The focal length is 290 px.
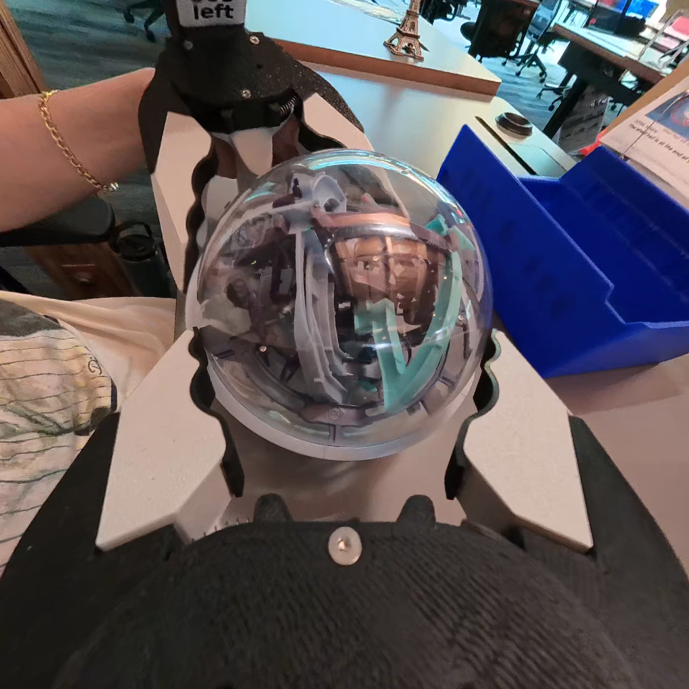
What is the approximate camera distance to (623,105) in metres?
1.483

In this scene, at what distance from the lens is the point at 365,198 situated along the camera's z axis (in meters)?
0.111

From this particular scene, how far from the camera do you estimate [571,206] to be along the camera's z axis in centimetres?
40.9

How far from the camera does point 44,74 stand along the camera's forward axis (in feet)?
5.801

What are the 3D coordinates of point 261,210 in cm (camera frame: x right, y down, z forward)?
(-3.2, -5.2, 11.3)

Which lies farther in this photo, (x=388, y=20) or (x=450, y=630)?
(x=388, y=20)

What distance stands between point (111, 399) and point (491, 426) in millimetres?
238

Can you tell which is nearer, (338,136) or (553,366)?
(338,136)

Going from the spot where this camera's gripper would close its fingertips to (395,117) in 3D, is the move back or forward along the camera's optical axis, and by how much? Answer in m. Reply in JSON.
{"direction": "forward", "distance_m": 0.408}

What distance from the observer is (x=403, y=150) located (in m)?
0.489

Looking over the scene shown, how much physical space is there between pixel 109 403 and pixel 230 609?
213mm

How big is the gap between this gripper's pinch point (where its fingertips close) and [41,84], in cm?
97.5

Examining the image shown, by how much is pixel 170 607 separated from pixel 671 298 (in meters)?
0.482

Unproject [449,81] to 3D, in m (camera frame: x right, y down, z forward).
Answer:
(0.266, -0.664, 0.730)

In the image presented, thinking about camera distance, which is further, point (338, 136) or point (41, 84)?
point (41, 84)

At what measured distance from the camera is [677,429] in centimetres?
27.9

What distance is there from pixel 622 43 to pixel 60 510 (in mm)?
2885

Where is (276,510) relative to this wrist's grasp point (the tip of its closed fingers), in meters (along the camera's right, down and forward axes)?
(-0.014, 0.048, -0.095)

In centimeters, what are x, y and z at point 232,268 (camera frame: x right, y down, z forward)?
(-4.4, -3.0, 11.3)

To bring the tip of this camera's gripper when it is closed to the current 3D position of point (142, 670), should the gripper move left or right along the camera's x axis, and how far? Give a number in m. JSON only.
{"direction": "left", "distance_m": 0.026}

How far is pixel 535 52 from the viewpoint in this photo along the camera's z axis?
401.2cm

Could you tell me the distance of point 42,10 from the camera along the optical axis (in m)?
2.236

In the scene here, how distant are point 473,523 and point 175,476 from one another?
0.070 meters

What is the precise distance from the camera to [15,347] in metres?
0.180

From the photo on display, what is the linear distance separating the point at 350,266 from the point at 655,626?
10.4 cm

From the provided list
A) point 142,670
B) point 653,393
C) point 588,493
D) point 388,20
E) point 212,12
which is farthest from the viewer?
point 388,20

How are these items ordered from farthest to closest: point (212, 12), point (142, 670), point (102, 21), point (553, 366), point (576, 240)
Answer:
1. point (102, 21)
2. point (576, 240)
3. point (553, 366)
4. point (212, 12)
5. point (142, 670)
